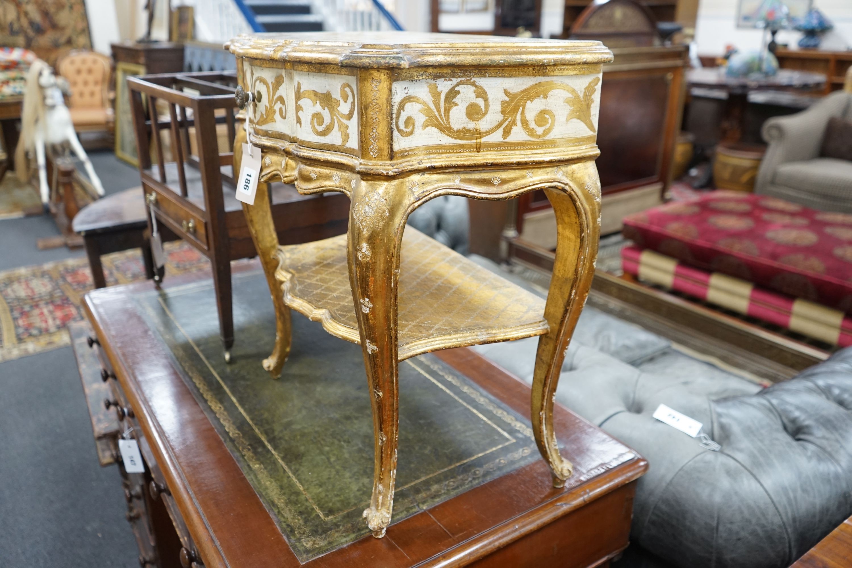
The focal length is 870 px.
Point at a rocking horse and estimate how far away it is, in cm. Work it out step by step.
Position in the image: (47, 128)
Edges: (35, 61), (48, 201)
Apparent size = sqrt((48 - 35)^2 + (201 - 61)^2) = 141 px
Physical size ≈ 66.3 cm
Depth = focal length * physical size / apparent size = 870 * 66.3 / 141 = 409.1 cm
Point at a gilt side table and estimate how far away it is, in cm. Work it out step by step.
Position in the image: (409, 162)
Edges: (392, 32), (555, 485)
Apparent size = sqrt((555 - 392)^2 + (485 - 32)^2) = 481 px
Physical size ≈ 61.8 cm
Depth = focal length * physical size / apparent size = 870 * 61.8 / 481 = 111.8 cm
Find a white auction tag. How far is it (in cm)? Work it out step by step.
Position in the image: (249, 175)
Edges: (245, 203), (250, 144)
Apparent size = sqrt((250 - 245)^2 + (203 - 144)^2) = 59 px
Physical size ≈ 9.1 cm
Depth = focal length * physical size / apparent size = 870 * 9.1 / 59 = 134.2 cm
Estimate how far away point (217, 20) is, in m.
5.537
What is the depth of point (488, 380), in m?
1.619
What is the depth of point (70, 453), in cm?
217.8
